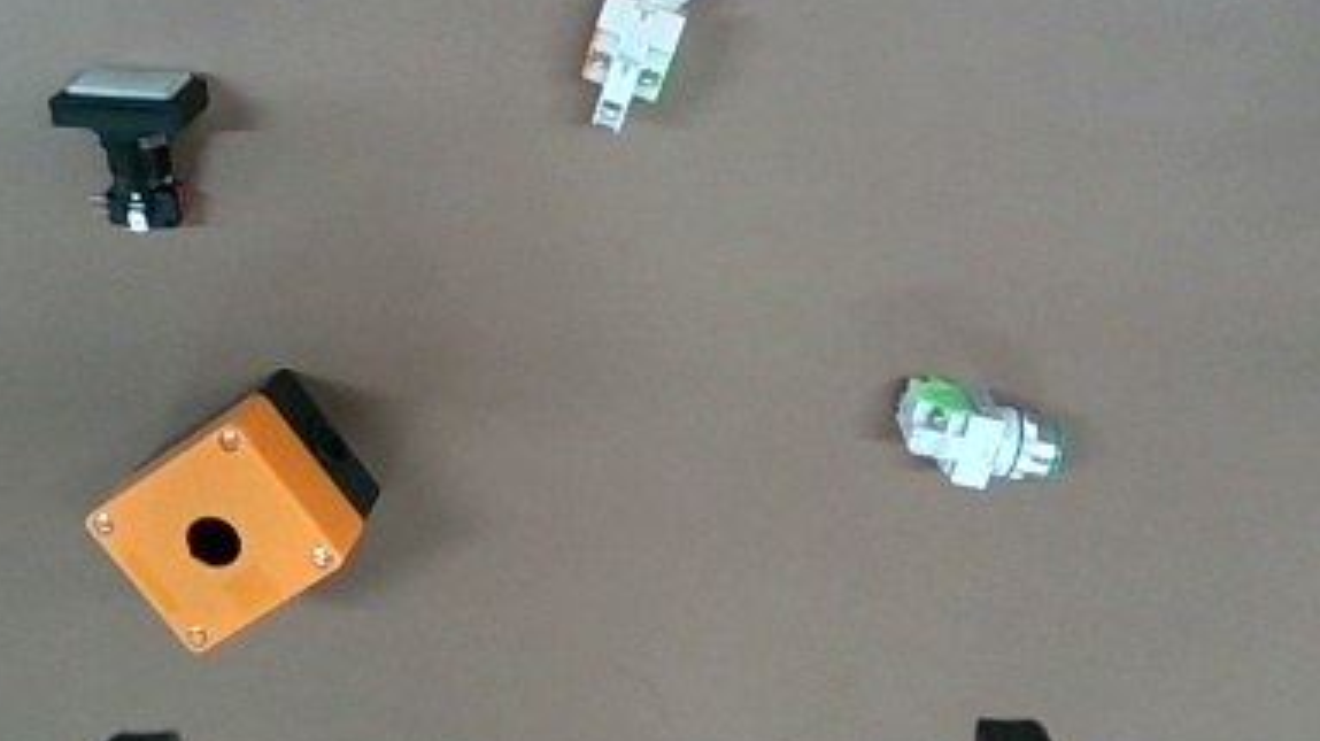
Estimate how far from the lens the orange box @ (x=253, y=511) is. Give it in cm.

Approximately 51.3 cm.

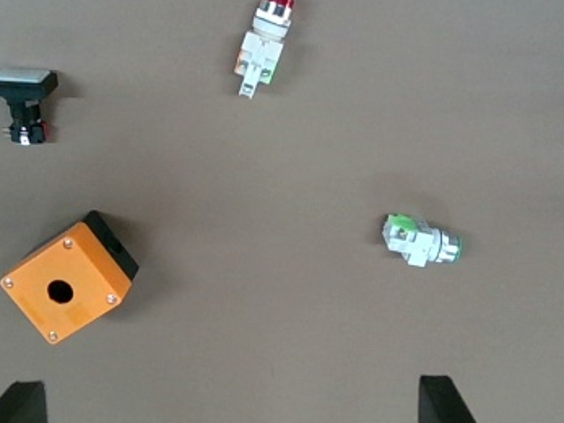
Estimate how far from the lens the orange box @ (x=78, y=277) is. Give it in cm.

Approximately 51.4 cm.

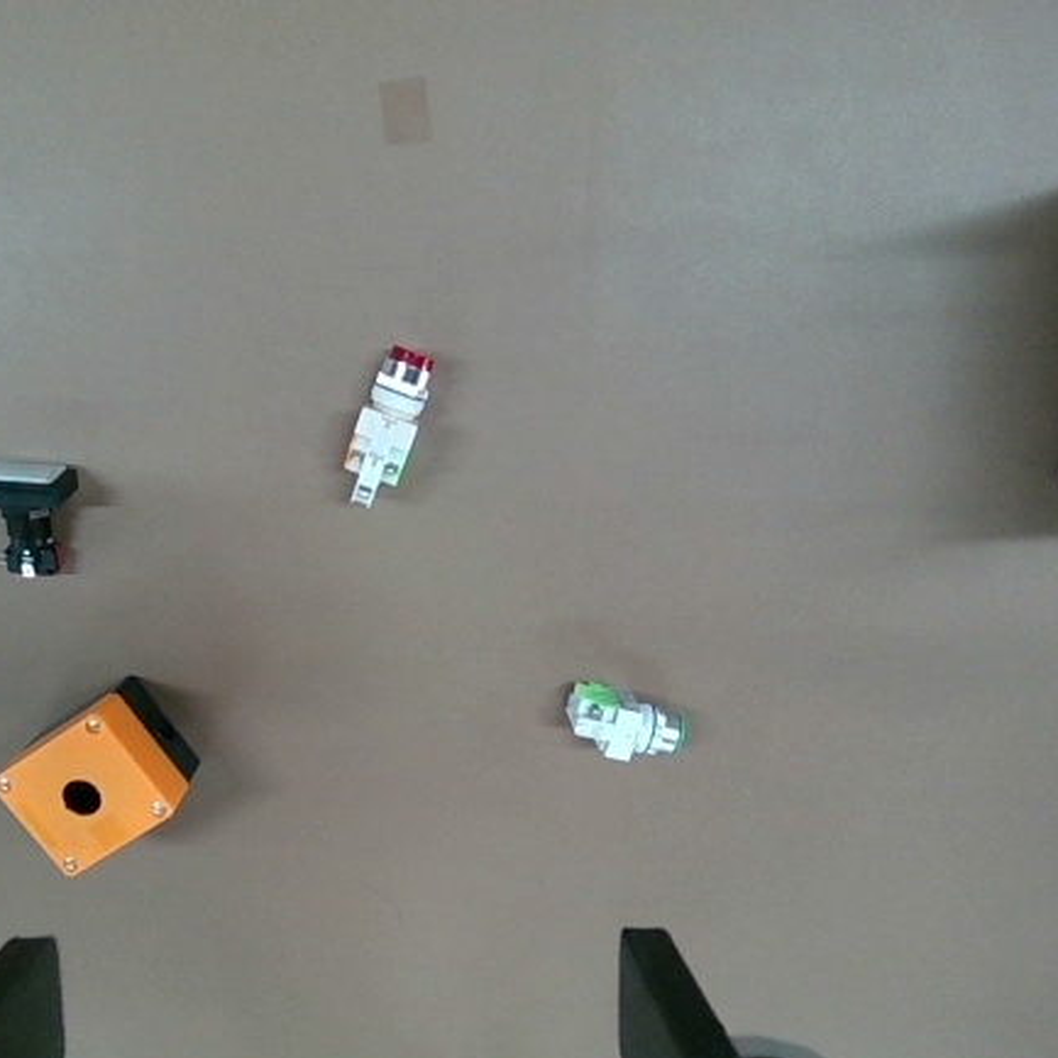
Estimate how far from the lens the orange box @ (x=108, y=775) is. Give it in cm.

Approximately 51.3 cm.

